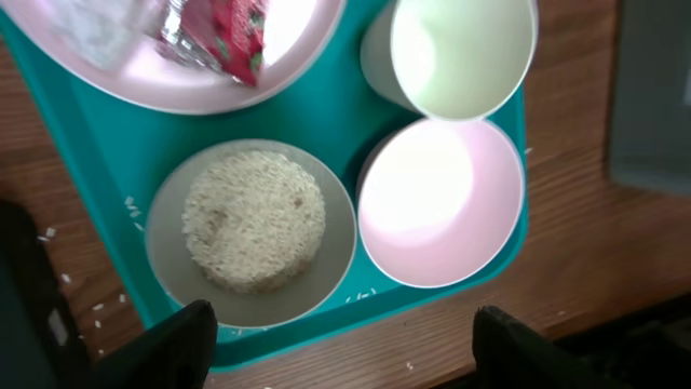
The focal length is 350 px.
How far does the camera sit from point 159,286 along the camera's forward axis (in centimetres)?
24.8

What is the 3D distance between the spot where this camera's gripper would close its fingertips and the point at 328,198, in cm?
14.4

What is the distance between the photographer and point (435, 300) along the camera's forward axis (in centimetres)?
31.5

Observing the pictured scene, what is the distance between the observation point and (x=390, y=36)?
159mm

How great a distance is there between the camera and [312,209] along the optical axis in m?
0.246

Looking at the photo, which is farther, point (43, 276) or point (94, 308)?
point (94, 308)

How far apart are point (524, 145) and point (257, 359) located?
263 mm

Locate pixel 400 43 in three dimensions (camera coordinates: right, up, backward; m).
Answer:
(0.036, 0.103, -0.237)

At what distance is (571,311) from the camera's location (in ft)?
1.178

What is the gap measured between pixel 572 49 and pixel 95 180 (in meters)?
0.357

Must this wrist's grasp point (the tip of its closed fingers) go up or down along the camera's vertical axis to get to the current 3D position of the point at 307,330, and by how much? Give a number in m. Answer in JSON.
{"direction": "down", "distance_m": 0.073}

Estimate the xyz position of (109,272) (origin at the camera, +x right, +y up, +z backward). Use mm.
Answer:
(-164, -53, -240)

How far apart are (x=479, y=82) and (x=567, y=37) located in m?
0.137

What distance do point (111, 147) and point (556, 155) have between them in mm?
339

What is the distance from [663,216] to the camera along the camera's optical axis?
1.156 feet

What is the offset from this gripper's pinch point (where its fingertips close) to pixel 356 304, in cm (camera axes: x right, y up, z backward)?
(1.0, -5.6, -19.4)

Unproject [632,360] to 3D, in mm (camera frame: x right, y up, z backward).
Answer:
(275, -158, -334)

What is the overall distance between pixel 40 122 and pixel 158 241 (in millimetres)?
102

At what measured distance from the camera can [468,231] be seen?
279 mm

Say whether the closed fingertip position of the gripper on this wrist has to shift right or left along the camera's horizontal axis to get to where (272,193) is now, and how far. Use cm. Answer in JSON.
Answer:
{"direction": "left", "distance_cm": 4.9}

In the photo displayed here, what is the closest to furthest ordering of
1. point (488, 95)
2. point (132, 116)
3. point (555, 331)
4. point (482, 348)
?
point (482, 348) → point (488, 95) → point (132, 116) → point (555, 331)

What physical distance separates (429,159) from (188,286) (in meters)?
0.184

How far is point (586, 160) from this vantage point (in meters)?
0.310

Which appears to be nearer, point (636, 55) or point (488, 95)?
point (488, 95)

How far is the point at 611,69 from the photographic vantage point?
29.1 centimetres

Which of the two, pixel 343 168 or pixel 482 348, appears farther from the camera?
pixel 343 168

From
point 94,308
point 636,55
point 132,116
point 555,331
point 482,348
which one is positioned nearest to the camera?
point 482,348
